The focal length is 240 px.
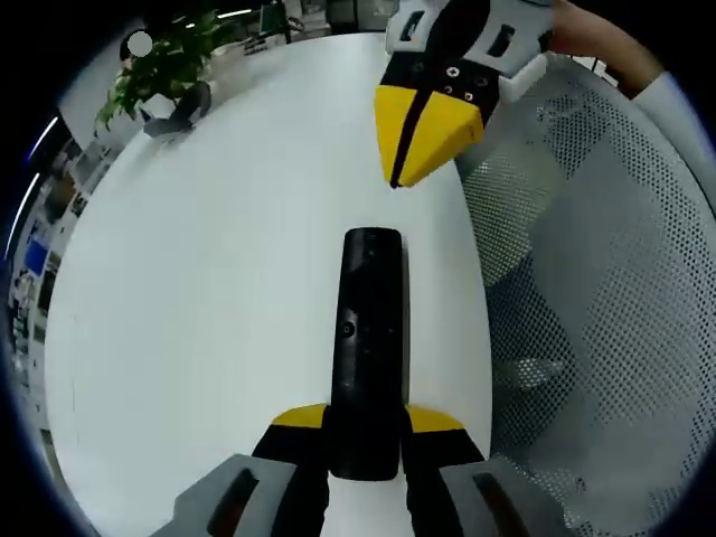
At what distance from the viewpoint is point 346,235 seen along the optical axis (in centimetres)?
14.9

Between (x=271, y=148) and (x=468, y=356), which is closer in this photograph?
(x=468, y=356)

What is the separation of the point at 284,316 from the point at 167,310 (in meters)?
0.126

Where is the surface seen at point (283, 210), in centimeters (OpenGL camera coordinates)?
(-7.4, 6.6, -18.6)

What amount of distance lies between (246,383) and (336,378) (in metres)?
0.071

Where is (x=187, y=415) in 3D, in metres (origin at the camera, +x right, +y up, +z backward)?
(-0.143, -0.100, -0.124)

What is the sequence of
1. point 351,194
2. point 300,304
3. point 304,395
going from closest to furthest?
point 304,395 < point 300,304 < point 351,194

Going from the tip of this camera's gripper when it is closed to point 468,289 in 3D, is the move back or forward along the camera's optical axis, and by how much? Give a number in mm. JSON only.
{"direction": "forward", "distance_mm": 32}

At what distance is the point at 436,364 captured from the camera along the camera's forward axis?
0.139m

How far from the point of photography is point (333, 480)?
11.1cm

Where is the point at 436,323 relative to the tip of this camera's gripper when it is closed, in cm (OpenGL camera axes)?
(4.6, 2.7, -2.4)

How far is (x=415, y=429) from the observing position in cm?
8.2

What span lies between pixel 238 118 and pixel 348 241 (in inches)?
13.91

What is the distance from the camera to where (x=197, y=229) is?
0.186 metres

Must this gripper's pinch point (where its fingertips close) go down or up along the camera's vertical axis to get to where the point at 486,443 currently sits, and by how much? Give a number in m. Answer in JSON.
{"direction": "down", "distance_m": 0.052}

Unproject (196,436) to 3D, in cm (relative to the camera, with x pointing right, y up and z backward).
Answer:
(-13.4, -11.5, -11.8)

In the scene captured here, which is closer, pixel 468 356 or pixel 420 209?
pixel 468 356

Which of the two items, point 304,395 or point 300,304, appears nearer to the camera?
point 304,395

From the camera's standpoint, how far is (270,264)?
0.550 ft

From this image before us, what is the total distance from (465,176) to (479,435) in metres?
0.222

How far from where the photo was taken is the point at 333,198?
188 mm

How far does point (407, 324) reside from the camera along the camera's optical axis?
149mm

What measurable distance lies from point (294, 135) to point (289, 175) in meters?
0.078

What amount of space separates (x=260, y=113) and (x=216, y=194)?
0.619 ft

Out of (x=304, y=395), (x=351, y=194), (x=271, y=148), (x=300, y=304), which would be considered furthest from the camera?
(x=271, y=148)

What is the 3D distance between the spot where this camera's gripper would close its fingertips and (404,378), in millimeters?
27

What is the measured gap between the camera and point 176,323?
15.1cm
